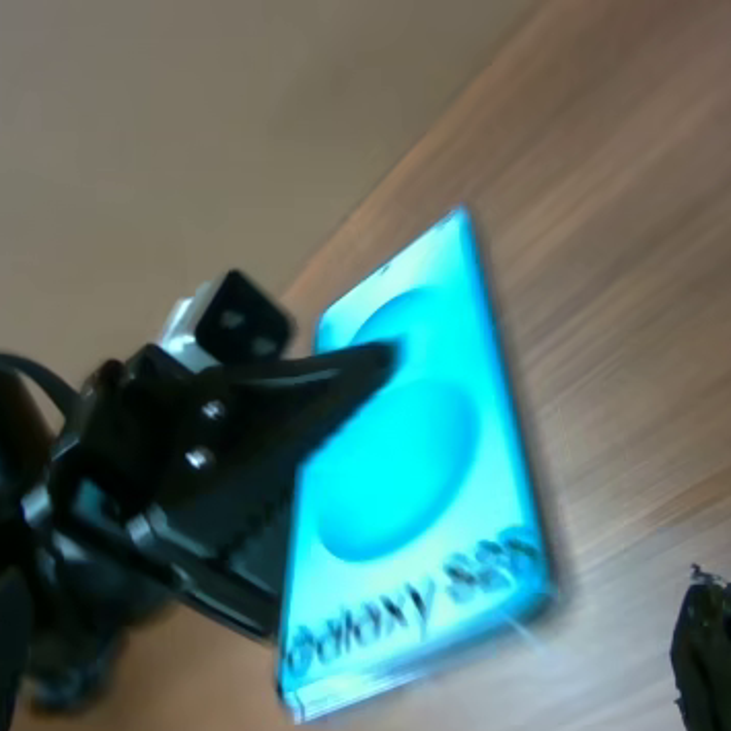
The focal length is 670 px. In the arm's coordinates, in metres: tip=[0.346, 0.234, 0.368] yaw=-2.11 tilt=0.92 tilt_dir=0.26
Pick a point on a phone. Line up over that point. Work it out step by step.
Phone: pixel (416, 563)
Going straight down, the gripper lands at: (489, 586)
Gap right in the image ≈ -0.022 m
Gap up in the image ≈ 0.001 m
Image right, in the arm's axes = (cos(yaw), sin(yaw)) = (cos(-2.11), sin(-2.11)) = (-0.513, -0.858)
Image up, in the arm's axes = (-sin(yaw), cos(yaw)) = (0.858, -0.513)
Move = gap right × image right + gap up × image up = -0.022 × (-0.513, -0.858) + 0.001 × (0.858, -0.513) = (0.012, 0.018) m
Target = tip + move = (0.346, 0.234) + (0.012, 0.018) = (0.358, 0.252) m
Length of the move = √(0.012² + 0.018²) = 0.022 m
Lined up before the move (within 0.02 m)? 0.022 ≥ 0.02, so no
